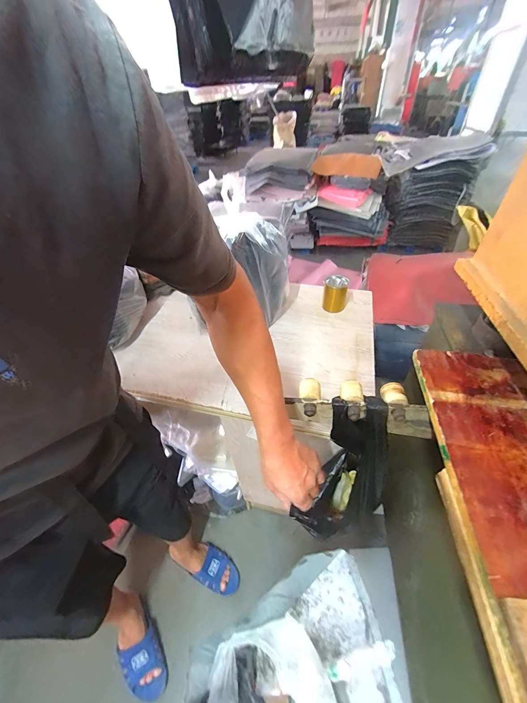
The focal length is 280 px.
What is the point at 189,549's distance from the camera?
0.997 meters

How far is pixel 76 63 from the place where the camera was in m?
0.148

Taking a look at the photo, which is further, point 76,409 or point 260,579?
point 260,579

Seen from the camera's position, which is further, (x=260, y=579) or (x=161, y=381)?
(x=260, y=579)

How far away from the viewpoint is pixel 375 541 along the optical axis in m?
1.034

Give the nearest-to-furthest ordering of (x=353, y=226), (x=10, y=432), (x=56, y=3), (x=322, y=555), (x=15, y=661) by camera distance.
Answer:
(x=56, y=3) < (x=10, y=432) < (x=322, y=555) < (x=15, y=661) < (x=353, y=226)

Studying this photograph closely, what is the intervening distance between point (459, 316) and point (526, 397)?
9.47 inches

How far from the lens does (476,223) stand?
202.1cm

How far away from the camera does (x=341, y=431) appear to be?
518 mm

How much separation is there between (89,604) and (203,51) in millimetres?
1009

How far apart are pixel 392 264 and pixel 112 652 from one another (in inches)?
80.24

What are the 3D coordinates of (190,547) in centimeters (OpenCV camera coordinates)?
(-26.0, 69.4, 100.2)

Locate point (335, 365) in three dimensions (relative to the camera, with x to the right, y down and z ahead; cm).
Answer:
(18.2, 3.5, 71.1)

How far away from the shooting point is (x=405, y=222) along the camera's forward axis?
7.754 ft

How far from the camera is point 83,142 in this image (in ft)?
0.521

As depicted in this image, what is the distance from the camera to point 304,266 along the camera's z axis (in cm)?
214.4

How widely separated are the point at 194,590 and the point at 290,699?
32.06 inches

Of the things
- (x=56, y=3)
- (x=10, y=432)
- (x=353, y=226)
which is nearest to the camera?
(x=56, y=3)

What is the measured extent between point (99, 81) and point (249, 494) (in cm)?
104.4

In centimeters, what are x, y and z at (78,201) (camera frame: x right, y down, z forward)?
(-10.6, -8.6, 16.3)

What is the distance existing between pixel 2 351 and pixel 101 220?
0.326 feet

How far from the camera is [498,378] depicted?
0.471 m

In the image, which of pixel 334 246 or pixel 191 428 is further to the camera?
pixel 334 246
